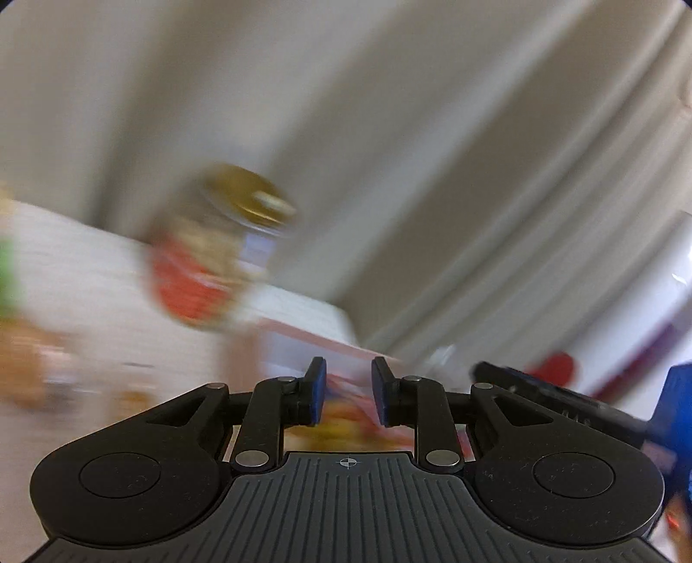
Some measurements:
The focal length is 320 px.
Operator: Where in the image can you see a blurred bright packet?
Robot: (347, 425)
Operator: Point to a peanut jar.
Robot: (217, 256)
Operator: How much more distant than the surface at (222, 95) is the surface at (561, 287)? Report lengths in centimeters. No need to be exact. Number only.
Robot: 33
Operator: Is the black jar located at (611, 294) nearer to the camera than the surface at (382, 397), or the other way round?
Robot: not found
